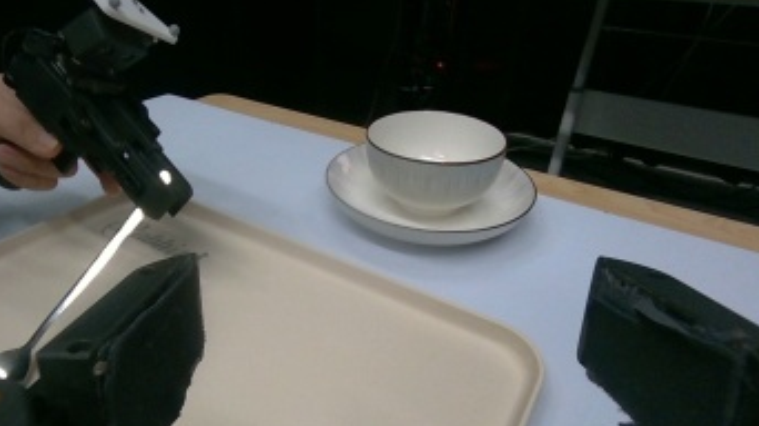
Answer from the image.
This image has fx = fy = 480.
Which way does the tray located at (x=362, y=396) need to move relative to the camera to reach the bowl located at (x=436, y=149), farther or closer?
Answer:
farther
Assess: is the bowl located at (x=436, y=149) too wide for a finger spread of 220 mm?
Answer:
no
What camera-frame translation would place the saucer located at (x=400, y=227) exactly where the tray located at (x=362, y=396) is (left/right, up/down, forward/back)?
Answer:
left 33 mm, down 101 mm, back 99 mm
